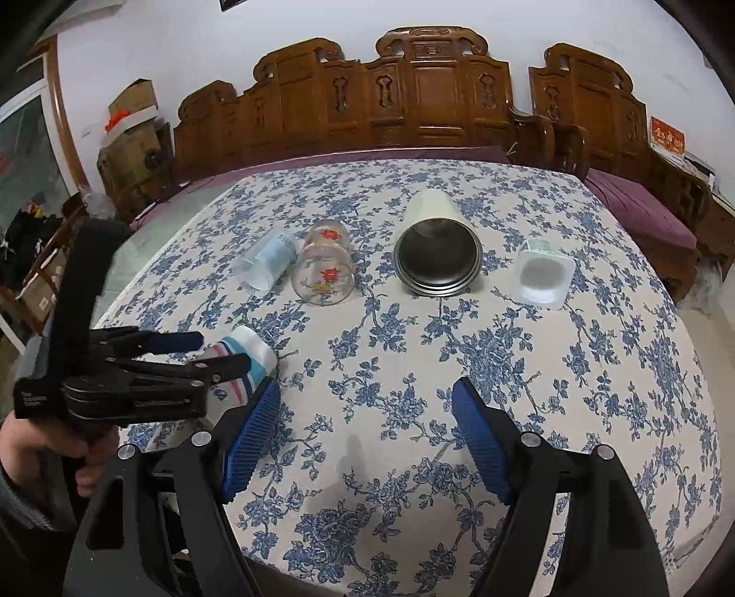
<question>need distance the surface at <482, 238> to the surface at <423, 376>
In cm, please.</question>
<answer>23.6</answer>
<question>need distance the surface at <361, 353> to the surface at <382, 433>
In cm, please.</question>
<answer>8.1</answer>
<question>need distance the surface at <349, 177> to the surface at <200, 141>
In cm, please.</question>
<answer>154.8</answer>
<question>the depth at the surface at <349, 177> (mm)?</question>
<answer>602</answer>
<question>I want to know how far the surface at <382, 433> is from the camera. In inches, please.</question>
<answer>8.0</answer>
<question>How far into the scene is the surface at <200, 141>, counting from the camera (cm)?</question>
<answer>139.2</answer>
